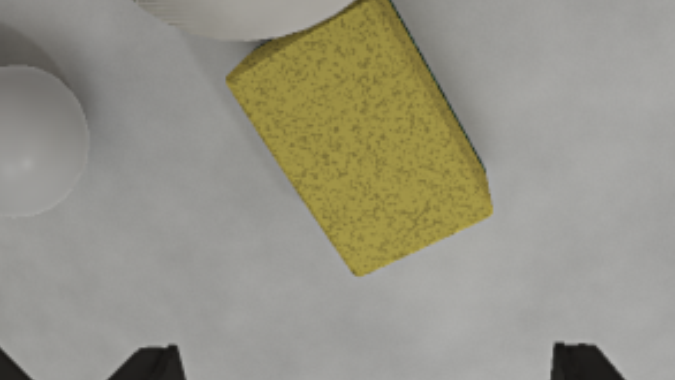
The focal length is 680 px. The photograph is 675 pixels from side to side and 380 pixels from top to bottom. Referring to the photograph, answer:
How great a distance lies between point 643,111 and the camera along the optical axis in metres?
0.239

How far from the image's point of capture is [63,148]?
0.763ft

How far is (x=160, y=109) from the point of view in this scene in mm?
264

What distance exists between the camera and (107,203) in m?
0.286

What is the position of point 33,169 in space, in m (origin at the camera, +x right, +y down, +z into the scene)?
(-0.109, -0.007, 0.225)

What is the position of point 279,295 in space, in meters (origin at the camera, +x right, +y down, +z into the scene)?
(-0.026, 0.046, 0.295)

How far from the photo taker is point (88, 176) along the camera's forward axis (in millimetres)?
281

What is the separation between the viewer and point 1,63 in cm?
26.4

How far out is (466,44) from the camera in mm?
238

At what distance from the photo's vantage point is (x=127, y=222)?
28.9 cm
